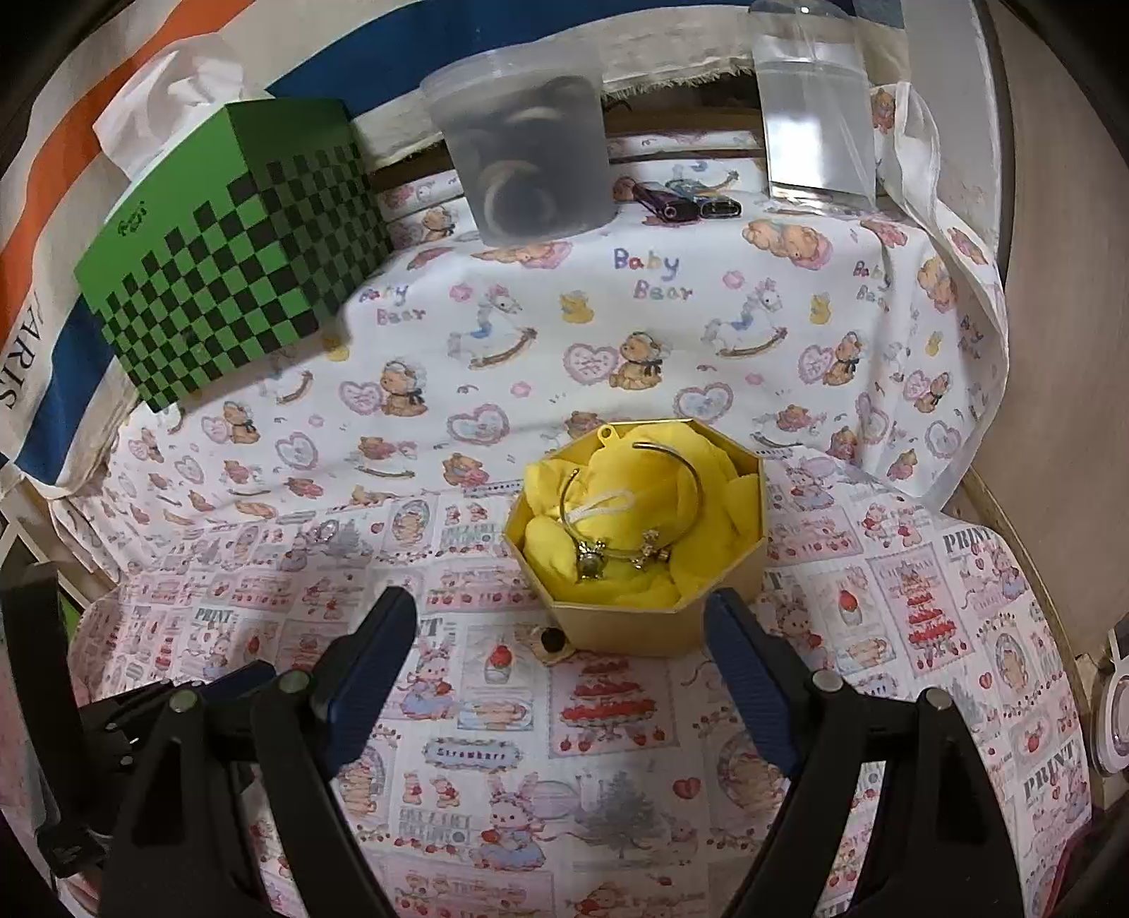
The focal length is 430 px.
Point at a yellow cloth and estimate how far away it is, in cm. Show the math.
Pixel: (625, 492)
Opposite edges: (534, 514), (760, 514)
Size in the image = 760 - 534 = 226 px
Real size ≈ 10.8 cm
Distance from the camera = focal length * real size / size in the image = 430 * 10.8 / 226 = 20.5 cm
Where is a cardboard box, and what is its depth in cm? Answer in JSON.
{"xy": [609, 629], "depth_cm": 16.7}
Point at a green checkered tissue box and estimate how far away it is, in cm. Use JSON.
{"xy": [252, 231], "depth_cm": 13.5}
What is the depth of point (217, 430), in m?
0.24
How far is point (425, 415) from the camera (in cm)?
24.0
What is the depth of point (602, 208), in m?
0.19
